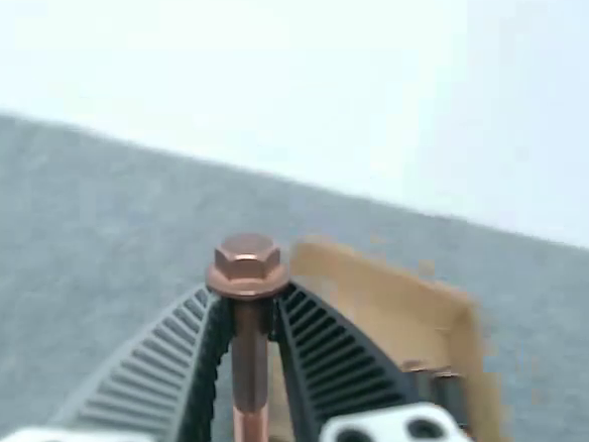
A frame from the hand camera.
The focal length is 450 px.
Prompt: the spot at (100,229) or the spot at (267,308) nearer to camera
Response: the spot at (267,308)

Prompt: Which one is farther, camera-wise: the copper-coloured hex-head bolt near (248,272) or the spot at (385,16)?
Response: the spot at (385,16)

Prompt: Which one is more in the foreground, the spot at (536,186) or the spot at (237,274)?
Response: the spot at (237,274)

